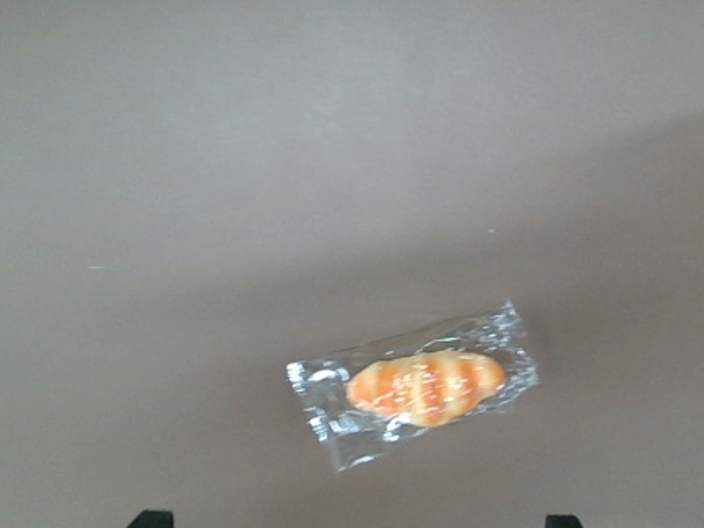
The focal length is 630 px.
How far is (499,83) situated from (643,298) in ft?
0.753

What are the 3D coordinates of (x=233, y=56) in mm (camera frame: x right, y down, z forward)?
(-96, -170, 532)

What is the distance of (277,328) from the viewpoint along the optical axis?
55.6 cm

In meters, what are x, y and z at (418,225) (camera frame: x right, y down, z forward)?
(0.058, -0.033, 0.545)

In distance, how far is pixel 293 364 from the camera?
1.833 ft

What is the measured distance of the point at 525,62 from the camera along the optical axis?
20.79 inches

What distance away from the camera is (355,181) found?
542 millimetres

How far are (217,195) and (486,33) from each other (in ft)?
0.866

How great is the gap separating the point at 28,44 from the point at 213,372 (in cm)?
30.6

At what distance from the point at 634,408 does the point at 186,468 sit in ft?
1.356

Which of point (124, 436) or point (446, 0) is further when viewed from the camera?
point (124, 436)

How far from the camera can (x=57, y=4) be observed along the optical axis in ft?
1.736

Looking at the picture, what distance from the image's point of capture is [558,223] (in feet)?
1.781

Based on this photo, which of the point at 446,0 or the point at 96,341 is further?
the point at 96,341

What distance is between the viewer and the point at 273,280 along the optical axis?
552 mm

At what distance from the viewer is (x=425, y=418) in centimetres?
54.4

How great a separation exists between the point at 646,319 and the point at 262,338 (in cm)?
34.5

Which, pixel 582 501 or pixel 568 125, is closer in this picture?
pixel 568 125

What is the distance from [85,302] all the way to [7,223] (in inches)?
3.55

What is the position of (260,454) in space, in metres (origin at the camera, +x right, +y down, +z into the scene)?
(-0.081, 0.171, 0.568)

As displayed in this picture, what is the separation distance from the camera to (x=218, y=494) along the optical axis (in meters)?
0.573
